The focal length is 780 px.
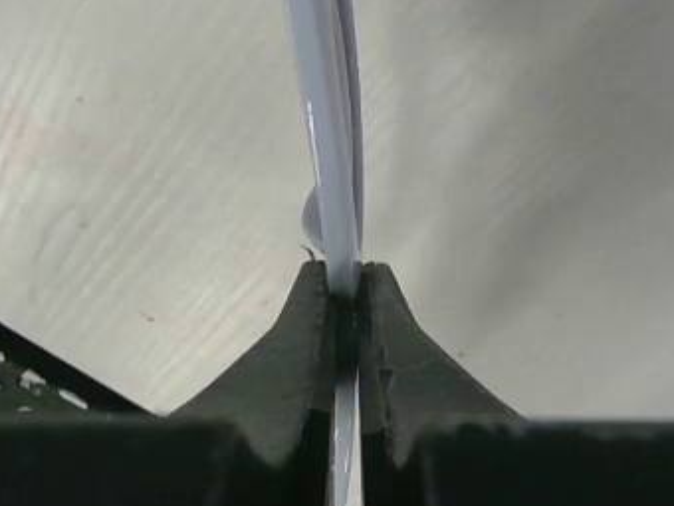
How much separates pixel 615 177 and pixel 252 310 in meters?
0.121

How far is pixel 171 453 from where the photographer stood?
0.035 metres

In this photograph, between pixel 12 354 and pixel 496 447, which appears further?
pixel 12 354

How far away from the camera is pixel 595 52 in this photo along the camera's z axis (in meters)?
0.182

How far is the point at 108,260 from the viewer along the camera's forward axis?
0.256 metres

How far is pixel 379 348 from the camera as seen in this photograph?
0.100m

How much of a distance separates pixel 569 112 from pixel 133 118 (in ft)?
0.394

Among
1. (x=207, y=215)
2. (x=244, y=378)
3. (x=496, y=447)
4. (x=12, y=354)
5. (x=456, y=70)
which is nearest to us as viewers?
(x=496, y=447)

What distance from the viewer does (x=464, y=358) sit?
250 millimetres

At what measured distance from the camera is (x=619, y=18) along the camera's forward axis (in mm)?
176

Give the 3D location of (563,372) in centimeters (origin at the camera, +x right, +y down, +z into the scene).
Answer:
(7.2, 3.7, 24.6)

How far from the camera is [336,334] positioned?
0.106 metres

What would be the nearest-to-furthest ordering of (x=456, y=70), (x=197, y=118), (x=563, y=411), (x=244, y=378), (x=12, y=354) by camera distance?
(x=244, y=378)
(x=456, y=70)
(x=197, y=118)
(x=563, y=411)
(x=12, y=354)

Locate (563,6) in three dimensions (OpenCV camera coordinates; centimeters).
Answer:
(5.4, -5.8, 17.7)

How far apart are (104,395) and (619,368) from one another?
0.185 m

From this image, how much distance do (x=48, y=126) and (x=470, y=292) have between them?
135 mm

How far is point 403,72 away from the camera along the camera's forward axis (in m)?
0.195

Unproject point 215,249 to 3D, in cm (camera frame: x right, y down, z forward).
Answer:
(-3.8, -0.2, 24.4)

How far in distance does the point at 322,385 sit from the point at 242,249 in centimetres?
15.3

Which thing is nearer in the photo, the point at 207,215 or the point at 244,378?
the point at 244,378

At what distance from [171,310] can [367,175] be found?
90 millimetres

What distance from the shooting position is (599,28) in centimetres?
17.8
